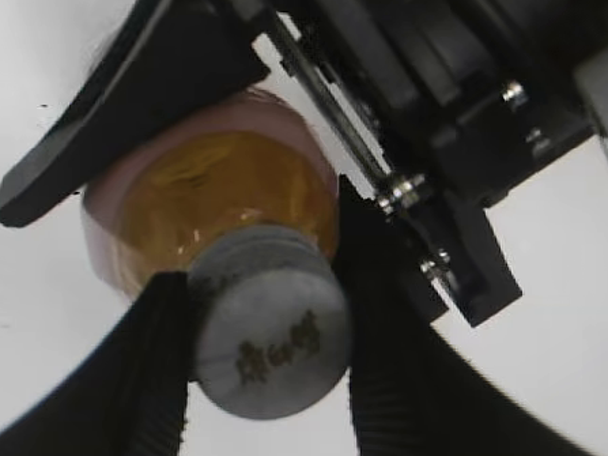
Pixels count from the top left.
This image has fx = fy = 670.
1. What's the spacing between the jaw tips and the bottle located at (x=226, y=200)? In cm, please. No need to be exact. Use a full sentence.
The Euclidean distance from the gripper fingertips to the bottle located at (x=226, y=200) is 3 centimeters.
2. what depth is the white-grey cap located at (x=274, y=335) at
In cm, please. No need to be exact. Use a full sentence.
From the viewpoint of this photo, the white-grey cap located at (x=274, y=335) is 11 centimeters away.
